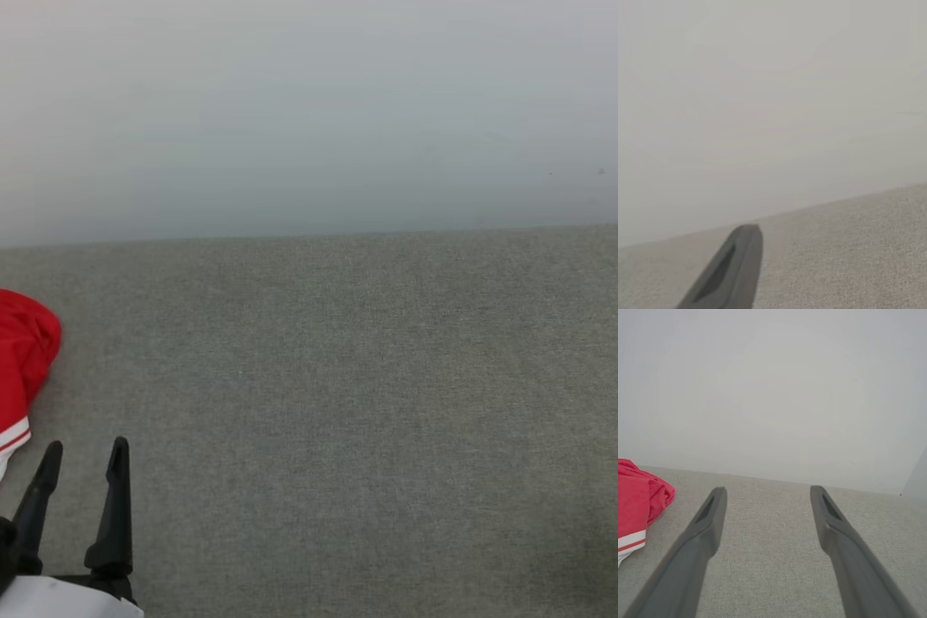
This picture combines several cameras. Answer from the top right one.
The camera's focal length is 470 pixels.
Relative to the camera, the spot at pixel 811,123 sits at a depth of 63.5 centimetres.
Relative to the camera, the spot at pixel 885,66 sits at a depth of 58.4 centimetres.
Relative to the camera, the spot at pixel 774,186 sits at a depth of 68.5 centimetres.
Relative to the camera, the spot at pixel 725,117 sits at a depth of 65.1 centimetres.
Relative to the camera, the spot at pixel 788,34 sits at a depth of 59.1 centimetres.
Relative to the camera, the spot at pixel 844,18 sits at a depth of 57.0 centimetres.
